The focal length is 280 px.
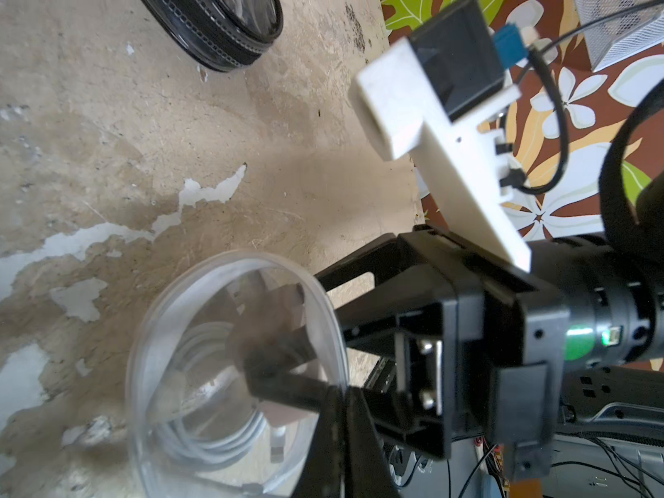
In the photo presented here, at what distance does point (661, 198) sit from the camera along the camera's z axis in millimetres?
99

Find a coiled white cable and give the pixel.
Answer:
(204, 431)

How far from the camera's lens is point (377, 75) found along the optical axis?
0.279 feet

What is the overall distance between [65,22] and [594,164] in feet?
2.05

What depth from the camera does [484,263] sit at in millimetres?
103

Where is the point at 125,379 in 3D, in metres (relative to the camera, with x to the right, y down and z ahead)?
(-0.084, 0.049, 0.117)

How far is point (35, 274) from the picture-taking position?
0.328 feet

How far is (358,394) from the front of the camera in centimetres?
8.9

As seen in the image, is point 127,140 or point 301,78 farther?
point 301,78

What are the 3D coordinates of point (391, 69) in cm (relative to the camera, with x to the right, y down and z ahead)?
(1.9, -5.2, 8.5)

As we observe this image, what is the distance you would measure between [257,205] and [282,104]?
8.9 centimetres

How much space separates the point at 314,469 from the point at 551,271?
11.0 cm

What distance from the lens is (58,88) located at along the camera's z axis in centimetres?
11.2

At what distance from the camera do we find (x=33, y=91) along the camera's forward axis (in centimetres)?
10.6

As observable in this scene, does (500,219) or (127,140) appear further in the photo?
(127,140)

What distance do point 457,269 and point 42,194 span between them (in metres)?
0.15

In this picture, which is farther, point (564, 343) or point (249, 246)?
point (249, 246)

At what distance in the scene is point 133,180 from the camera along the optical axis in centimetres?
12.9
